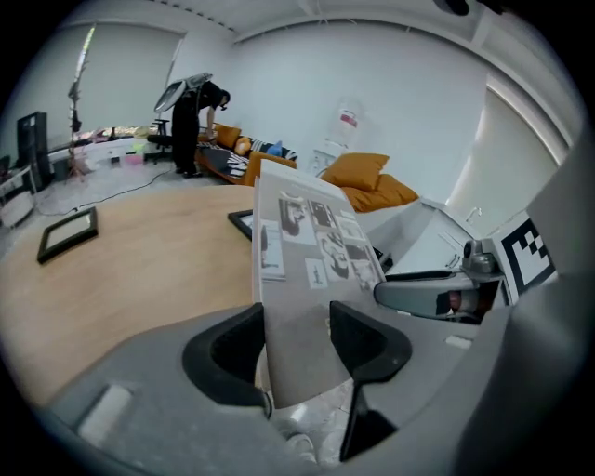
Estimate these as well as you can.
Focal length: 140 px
**Please report the distance between the lens and the book at <311, 251>. [centimetres] Leave out the unit.**
10.7

